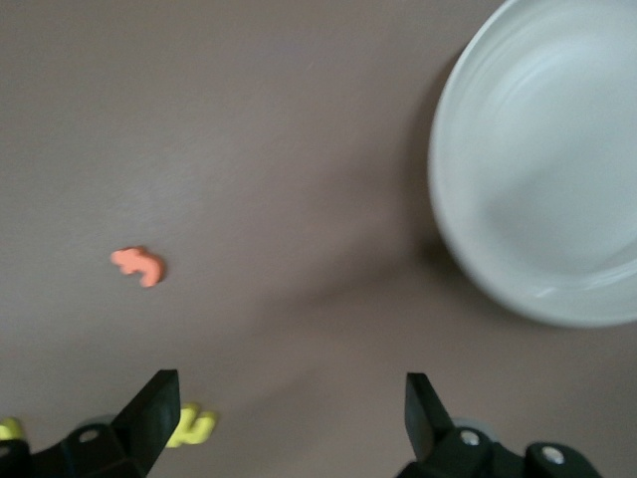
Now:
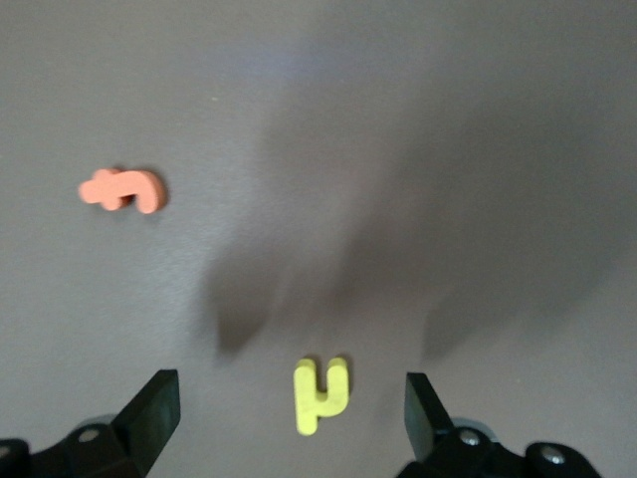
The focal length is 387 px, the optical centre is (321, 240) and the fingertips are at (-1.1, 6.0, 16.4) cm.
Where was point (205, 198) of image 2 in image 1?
[192, 274]
